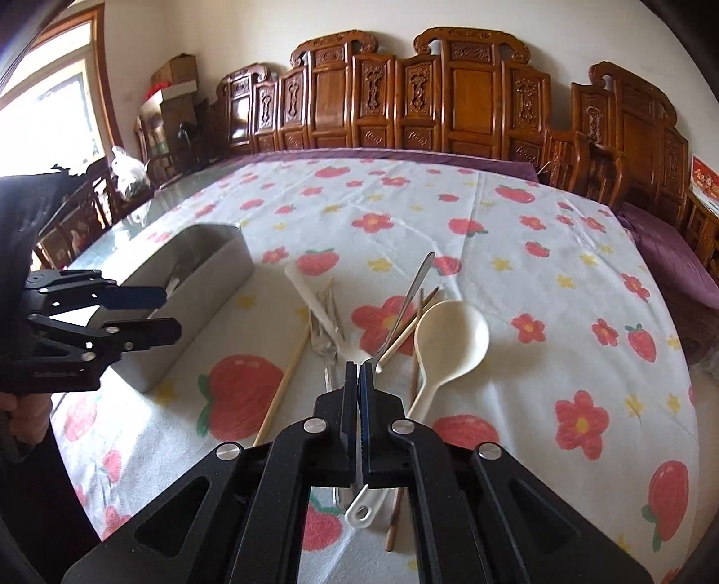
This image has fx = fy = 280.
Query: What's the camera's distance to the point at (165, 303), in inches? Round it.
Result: 7 inches
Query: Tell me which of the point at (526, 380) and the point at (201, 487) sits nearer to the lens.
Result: The point at (201, 487)
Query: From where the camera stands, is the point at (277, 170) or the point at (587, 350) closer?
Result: The point at (587, 350)
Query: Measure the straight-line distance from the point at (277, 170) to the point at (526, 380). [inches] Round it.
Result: 28 inches
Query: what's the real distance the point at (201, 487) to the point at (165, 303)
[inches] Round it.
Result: 7 inches
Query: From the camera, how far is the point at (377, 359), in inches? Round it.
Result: 8 inches
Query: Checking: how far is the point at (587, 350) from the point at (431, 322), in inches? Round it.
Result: 6 inches
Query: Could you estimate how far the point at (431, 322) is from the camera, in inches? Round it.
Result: 8 inches
